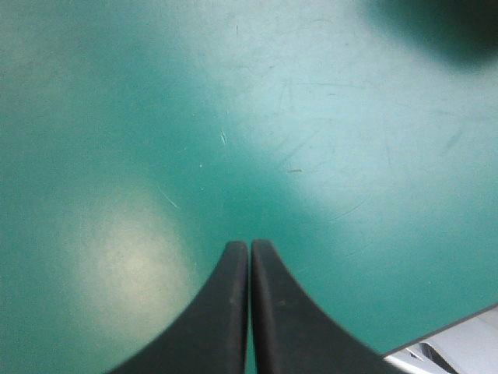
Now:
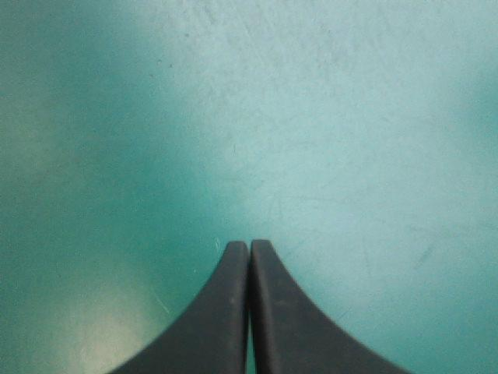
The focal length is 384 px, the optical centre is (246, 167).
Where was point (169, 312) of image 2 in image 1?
[177, 206]
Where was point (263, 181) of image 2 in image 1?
[272, 67]
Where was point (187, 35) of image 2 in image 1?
out of view
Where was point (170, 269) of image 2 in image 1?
[175, 165]
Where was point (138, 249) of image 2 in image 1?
[139, 146]
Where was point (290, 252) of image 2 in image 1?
[302, 144]
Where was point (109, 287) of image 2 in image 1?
[113, 185]
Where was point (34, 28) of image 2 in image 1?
out of view
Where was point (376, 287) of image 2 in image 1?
[395, 177]
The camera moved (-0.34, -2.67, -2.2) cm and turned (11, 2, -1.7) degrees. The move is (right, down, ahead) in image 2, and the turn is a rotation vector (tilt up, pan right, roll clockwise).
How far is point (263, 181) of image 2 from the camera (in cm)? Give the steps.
Same point in image 1: (272, 67)
Lens distortion: small
With the camera's turn undone = (272, 67) rotated by (-11, -2, 1.7) degrees = (260, 144)
Parallax in y = 144 - 181 = -37 px
Pixels from centre = 144 - 167 = -23 px
Depth = (focal length * move down - pixels from centre * move ahead) / parallax = (384 * (-2.67) - (-23) * (-2.2)) / (-37) = (-1025.28 - 50.6) / (-37) = -1075.88 / (-37) = 29.1 cm
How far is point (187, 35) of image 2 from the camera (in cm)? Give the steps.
Same point in image 1: out of view, so can't triangulate
Depth ≈ 31.4 cm
